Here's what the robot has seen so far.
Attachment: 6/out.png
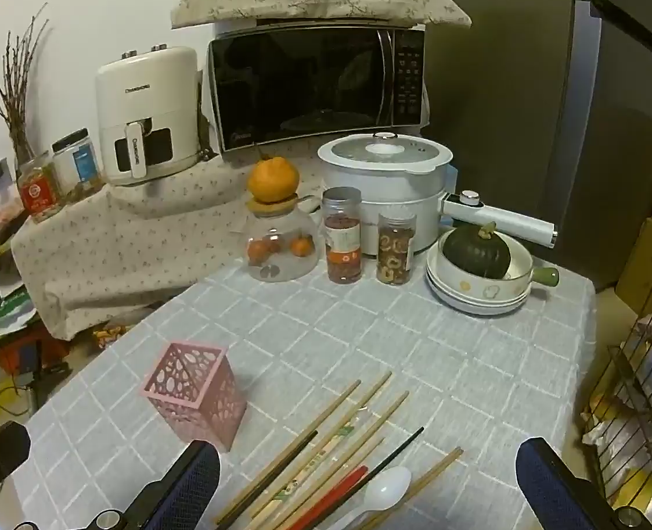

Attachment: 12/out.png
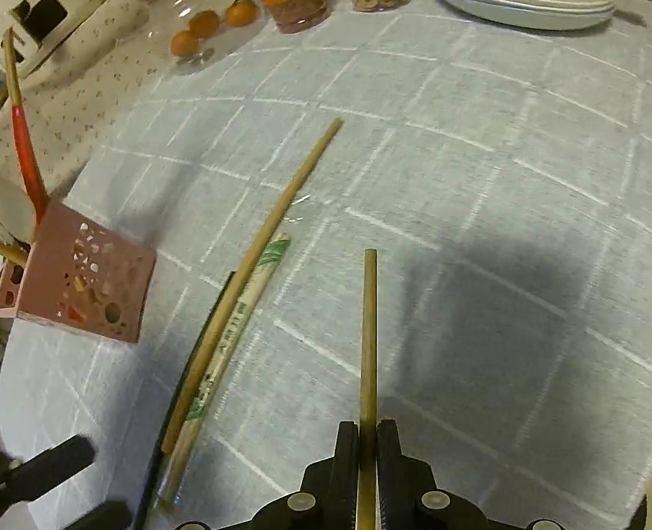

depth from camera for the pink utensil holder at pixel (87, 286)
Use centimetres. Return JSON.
{"estimate_cm": 19.4}
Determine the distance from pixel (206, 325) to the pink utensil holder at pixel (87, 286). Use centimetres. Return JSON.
{"estimate_cm": 8.7}
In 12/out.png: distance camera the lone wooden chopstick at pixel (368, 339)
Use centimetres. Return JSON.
{"estimate_cm": 13.5}
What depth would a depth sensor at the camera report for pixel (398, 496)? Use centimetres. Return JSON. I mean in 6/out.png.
{"estimate_cm": 27.7}
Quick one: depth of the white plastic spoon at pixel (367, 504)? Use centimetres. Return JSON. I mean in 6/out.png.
{"estimate_cm": 28.0}
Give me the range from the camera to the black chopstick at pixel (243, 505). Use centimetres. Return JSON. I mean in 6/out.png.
{"estimate_cm": 29.3}
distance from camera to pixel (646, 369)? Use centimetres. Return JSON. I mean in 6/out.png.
{"estimate_cm": 36.5}
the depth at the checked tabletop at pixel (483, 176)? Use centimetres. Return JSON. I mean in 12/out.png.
{"estimate_cm": 18.0}
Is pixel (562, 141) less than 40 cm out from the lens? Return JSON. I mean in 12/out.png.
{"estimate": true}
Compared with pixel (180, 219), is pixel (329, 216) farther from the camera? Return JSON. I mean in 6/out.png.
{"estimate": false}
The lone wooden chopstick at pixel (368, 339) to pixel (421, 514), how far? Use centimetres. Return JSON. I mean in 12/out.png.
{"estimate_cm": 7.7}
